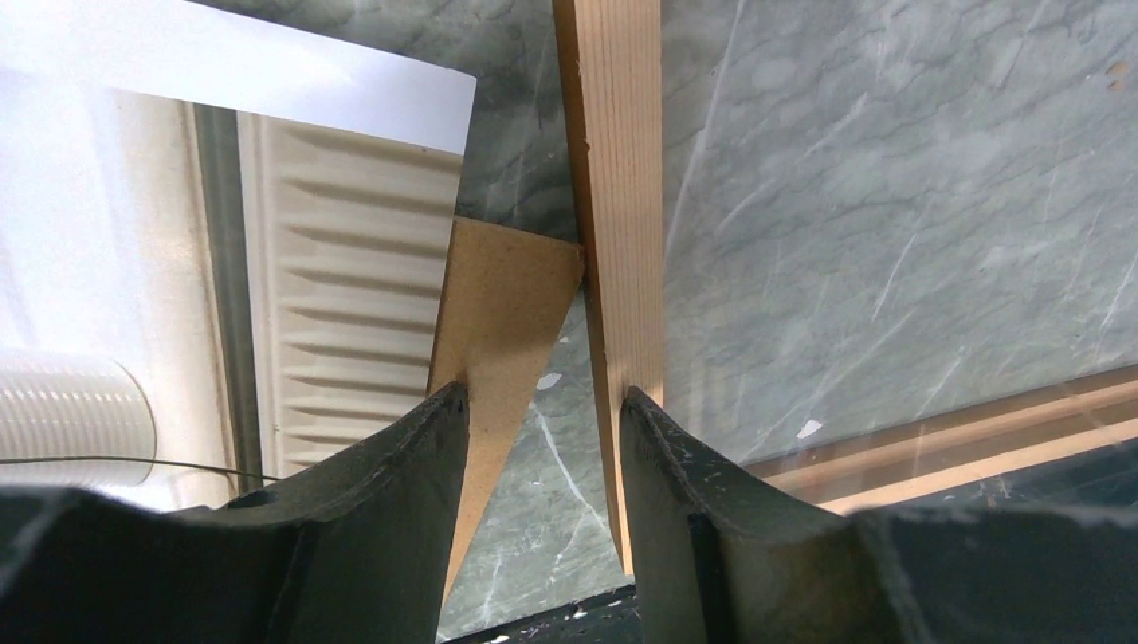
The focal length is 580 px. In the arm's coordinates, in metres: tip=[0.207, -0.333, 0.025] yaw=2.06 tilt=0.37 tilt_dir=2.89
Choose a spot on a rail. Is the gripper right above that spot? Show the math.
Rail: pixel (620, 203)
Spot straight below the gripper: (538, 376)
Offset right in the image ≈ 0.016 m
Offset up in the image ≈ 0.051 m
Image right, in the arm's axes = (cos(yaw), sin(yaw)) = (cos(2.06), sin(2.06)) = (-0.470, 0.883)
Image up, in the arm's axes = (-sin(yaw), cos(yaw)) = (-0.883, -0.470)
Move = offset right × image right + offset up × image up = 0.016 × (-0.470, 0.883) + 0.051 × (-0.883, -0.470) = (-0.053, -0.010) m
Goal = tip + move = (0.207, -0.333) + (-0.053, -0.010) = (0.154, -0.343) m
Distance to move = √((-0.053)² + (-0.010)²) = 0.054 m
Lined up (within 0.02 m)? 0.054 ≥ 0.02, so no
